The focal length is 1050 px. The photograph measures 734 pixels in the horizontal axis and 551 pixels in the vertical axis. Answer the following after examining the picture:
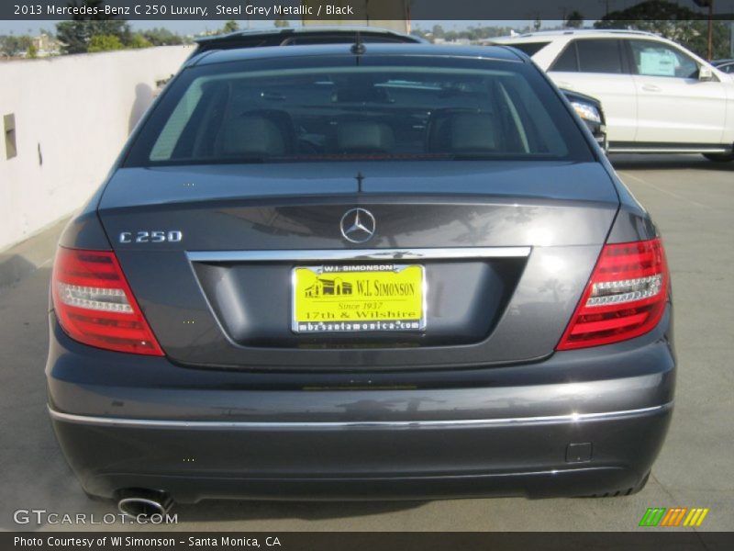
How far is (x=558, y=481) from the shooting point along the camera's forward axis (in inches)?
117

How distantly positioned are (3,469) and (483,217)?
2340mm

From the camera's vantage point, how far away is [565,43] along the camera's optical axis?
14109 mm

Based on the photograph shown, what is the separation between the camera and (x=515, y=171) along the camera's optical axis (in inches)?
125

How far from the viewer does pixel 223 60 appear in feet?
13.6

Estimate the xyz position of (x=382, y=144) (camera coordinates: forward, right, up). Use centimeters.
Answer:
(370, 5, 46)

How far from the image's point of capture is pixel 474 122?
12.2 feet

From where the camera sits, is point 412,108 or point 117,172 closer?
point 117,172

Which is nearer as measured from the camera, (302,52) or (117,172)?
(117,172)

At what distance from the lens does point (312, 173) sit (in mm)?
3154

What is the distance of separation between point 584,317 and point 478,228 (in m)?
0.40

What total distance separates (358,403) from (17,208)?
6.10m

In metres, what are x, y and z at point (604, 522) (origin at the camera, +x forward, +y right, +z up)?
(3.61, 0.82, -0.85)

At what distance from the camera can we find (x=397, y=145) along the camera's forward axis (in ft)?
12.4

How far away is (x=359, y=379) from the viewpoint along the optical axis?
2875 millimetres

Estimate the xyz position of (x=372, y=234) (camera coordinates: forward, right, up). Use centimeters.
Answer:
(285, 1, 11)

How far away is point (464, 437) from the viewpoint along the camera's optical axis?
113 inches

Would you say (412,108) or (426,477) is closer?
(426,477)

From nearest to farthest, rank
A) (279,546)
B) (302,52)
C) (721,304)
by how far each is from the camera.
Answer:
(279,546), (302,52), (721,304)

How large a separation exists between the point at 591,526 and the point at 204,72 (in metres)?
2.21

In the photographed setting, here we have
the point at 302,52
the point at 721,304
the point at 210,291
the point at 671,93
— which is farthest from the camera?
the point at 671,93

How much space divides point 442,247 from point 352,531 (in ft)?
3.97

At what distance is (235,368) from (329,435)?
321 millimetres
